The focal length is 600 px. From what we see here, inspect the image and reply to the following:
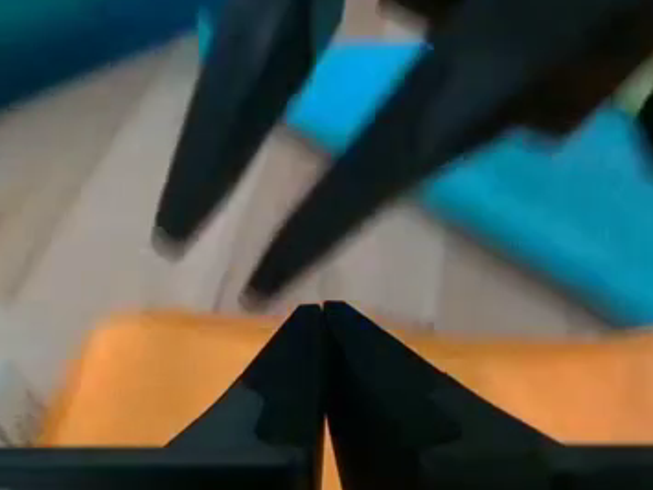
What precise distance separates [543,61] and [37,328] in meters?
0.188

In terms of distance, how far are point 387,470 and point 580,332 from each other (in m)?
0.161

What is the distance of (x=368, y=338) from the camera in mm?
90

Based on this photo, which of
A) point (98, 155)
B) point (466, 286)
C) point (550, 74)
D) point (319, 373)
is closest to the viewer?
point (319, 373)

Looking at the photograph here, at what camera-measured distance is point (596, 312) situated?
21.6cm

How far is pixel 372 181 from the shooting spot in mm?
100

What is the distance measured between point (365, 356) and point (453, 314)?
0.452 feet

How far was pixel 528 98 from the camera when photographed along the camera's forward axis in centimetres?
10.1

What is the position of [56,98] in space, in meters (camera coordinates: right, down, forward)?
(-0.138, -0.075, 0.288)

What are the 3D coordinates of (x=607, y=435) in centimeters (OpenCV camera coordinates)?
(7.7, 5.2, 17.3)

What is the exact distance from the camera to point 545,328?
8.31 inches

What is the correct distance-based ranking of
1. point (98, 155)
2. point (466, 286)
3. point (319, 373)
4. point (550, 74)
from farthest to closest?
1. point (98, 155)
2. point (466, 286)
3. point (550, 74)
4. point (319, 373)

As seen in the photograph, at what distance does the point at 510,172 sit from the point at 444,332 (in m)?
0.079

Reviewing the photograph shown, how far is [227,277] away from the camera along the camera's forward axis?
22.3cm

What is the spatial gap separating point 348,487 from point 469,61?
67mm

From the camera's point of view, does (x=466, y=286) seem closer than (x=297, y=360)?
No

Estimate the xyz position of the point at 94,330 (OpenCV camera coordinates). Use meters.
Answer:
(-0.081, 0.030, 0.201)

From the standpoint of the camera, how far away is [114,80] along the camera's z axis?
0.973 feet

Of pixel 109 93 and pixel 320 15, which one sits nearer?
pixel 320 15

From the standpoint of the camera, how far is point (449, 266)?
227 millimetres

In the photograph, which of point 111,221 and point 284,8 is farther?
point 111,221

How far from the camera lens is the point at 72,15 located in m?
0.269
